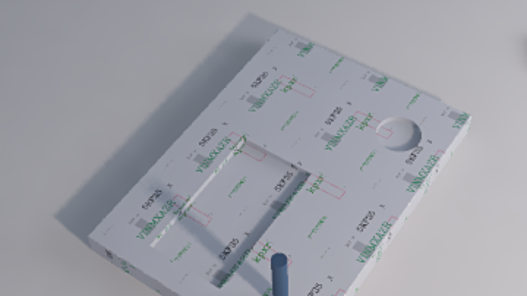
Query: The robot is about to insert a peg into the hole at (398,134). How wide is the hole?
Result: 1.1 inches
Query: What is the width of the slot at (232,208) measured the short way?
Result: 1.9 inches
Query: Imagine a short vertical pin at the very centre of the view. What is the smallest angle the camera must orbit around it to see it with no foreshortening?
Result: 53°
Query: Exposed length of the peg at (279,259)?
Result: 1.8 inches
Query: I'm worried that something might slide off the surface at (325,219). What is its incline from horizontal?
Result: 0°
